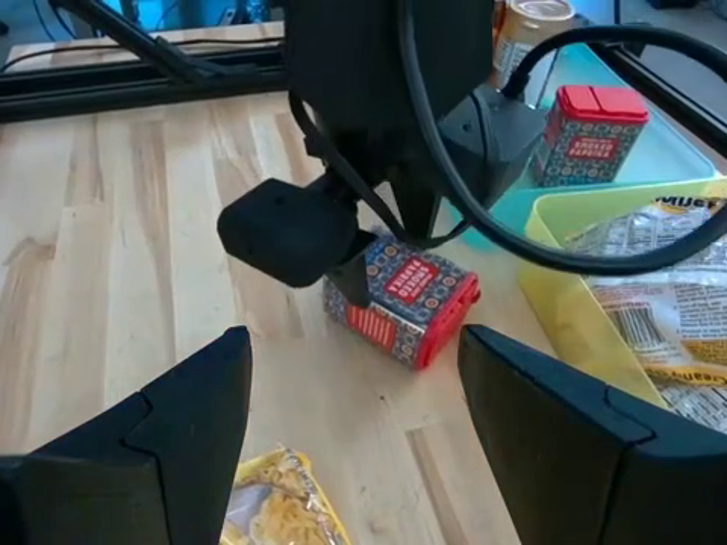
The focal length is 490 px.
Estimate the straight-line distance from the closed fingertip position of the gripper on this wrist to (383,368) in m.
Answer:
0.224

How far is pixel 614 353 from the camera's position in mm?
288

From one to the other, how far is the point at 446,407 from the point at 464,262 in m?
0.127

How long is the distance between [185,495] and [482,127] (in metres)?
0.198

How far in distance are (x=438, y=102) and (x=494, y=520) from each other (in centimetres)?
22.5

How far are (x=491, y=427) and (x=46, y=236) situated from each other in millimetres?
403

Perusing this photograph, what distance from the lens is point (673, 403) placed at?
28.7cm

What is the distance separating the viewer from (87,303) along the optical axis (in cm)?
34.1

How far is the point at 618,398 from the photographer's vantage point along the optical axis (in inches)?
3.04

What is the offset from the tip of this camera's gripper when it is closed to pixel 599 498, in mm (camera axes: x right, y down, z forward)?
(33, 14, -37)

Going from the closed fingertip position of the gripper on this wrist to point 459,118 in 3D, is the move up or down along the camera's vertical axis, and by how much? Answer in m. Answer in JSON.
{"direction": "up", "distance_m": 0.087}

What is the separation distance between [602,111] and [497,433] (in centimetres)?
37.8

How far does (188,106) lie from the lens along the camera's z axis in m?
0.519

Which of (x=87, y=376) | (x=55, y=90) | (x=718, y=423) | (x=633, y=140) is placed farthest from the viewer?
(x=55, y=90)

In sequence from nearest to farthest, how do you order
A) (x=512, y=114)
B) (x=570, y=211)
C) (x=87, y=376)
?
(x=512, y=114) → (x=87, y=376) → (x=570, y=211)

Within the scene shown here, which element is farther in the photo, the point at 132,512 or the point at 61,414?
the point at 61,414

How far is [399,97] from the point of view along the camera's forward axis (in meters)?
0.155

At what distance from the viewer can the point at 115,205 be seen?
0.411m

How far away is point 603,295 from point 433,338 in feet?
0.330

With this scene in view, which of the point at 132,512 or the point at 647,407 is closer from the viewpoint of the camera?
the point at 132,512

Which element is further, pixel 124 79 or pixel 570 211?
pixel 124 79

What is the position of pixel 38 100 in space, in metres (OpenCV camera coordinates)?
(-0.340, -0.180, 0.481)

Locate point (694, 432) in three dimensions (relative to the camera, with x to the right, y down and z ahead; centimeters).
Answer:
(4.3, 2.1, 6.8)

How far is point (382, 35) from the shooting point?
14.3 cm

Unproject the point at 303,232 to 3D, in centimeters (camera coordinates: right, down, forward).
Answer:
(-2.8, -1.9, 22.8)

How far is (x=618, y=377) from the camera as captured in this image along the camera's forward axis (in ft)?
0.943

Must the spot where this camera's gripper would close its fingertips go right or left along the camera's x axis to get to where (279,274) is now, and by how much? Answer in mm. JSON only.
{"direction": "left", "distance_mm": 40}
